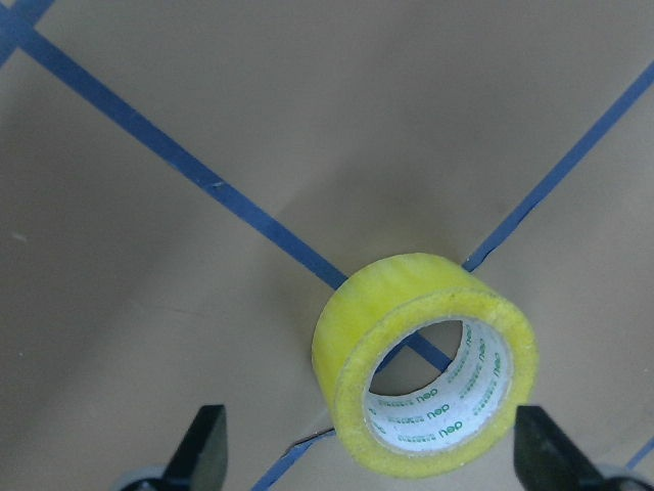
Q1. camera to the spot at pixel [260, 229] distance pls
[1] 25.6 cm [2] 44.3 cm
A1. [1] 25.6 cm

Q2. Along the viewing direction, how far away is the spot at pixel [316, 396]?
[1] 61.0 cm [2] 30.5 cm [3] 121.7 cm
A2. [2] 30.5 cm

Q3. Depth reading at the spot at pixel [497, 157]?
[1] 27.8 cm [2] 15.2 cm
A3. [1] 27.8 cm

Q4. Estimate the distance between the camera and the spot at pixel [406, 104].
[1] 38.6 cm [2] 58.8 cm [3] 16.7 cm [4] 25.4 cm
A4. [4] 25.4 cm

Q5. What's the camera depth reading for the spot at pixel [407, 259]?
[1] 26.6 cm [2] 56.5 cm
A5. [1] 26.6 cm

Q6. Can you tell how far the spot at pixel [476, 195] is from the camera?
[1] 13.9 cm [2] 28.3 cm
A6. [2] 28.3 cm

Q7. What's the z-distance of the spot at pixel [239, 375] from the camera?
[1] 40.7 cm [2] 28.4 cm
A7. [2] 28.4 cm

